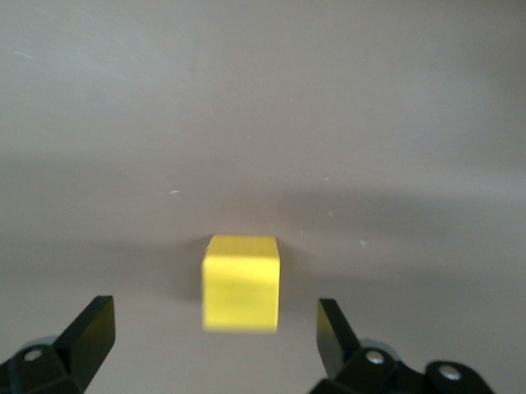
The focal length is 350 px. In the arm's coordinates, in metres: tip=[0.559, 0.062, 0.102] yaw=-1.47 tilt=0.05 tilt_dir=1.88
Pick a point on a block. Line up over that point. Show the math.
Block: at (241, 282)
Spot straight below the gripper: (228, 261)
Error right in the image ≈ 0.008 m
Error up in the image ≈ -0.014 m
Image right, in the arm's axes = (cos(yaw), sin(yaw)) = (cos(-1.47), sin(-1.47)) = (0.101, -0.995)
Image up, in the arm's axes = (-sin(yaw), cos(yaw)) = (0.995, 0.101)
Move = error right × image right + error up × image up = 0.008 × (0.101, -0.995) + (-0.014) × (0.995, 0.101) = (-0.013, -0.009) m
Target = tip + move = (0.559, 0.062) + (-0.013, -0.009) = (0.546, 0.053) m
Distance to move = √((-0.013)² + (-0.009)²) = 0.016 m
Lined up before moving (within 0.02 m)? 0.016 < 0.02, so yes
